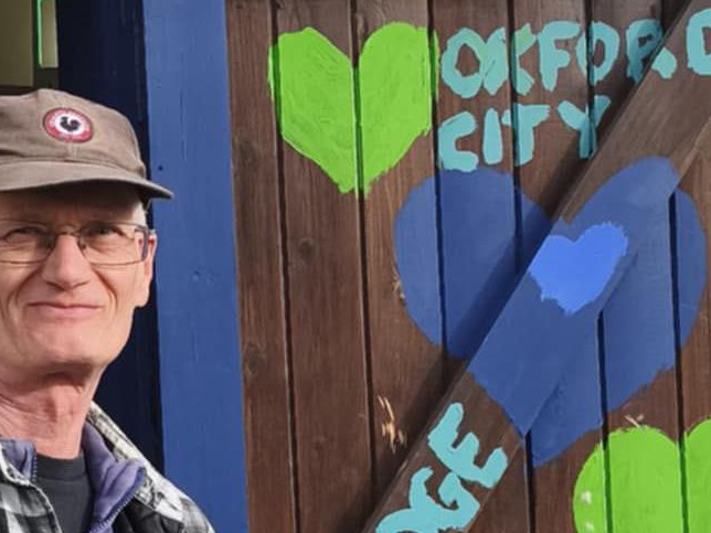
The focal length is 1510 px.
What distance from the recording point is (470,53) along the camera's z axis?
8.11ft

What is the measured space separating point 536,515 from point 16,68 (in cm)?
273

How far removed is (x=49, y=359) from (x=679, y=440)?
1.24 m

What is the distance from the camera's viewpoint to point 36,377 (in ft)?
5.56

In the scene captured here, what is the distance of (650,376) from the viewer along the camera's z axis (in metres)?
2.51

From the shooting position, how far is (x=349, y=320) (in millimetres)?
2418

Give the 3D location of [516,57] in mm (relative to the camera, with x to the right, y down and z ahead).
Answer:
(257, -336, 2488)

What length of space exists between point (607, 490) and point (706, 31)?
76 centimetres

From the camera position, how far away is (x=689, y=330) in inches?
99.9

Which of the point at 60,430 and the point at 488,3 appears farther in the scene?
the point at 488,3

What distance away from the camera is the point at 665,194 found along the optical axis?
2.49 m

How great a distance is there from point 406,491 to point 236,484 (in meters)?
0.27

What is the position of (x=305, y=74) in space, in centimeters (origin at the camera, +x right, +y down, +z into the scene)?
(-8, -30, 239)

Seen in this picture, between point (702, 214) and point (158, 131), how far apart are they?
0.91 metres

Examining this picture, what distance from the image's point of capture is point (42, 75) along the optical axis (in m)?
4.41

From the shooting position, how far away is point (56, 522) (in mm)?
1625

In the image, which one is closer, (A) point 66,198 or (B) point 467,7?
(A) point 66,198

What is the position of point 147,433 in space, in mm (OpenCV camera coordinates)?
(-324, 260, 2325)

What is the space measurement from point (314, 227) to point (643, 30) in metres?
0.64

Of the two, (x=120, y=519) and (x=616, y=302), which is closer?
(x=120, y=519)

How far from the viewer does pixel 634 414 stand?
98.9 inches
